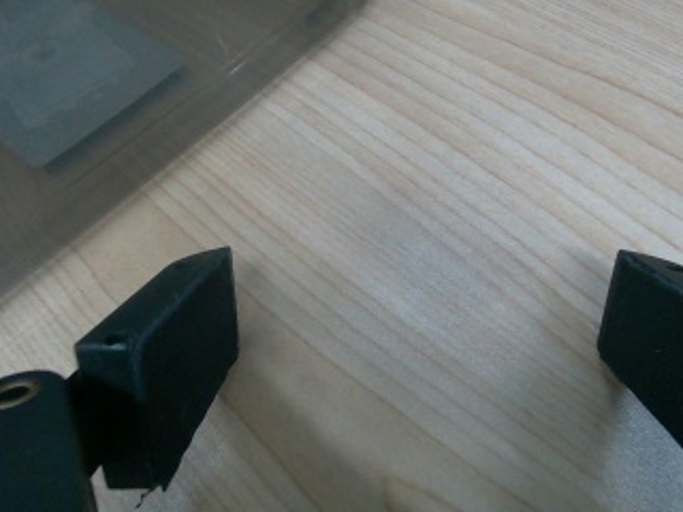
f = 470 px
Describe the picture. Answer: Two gripper fingers are above a surface with a wood-grain pattern, with part of a see-through object and a flat, greyish item visible at the upper left.
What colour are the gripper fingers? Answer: The gripper fingers are black.
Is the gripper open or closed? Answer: The gripper is open, with a wide gap between its fingers.
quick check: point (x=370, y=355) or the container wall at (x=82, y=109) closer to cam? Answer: It's point (x=370, y=355).
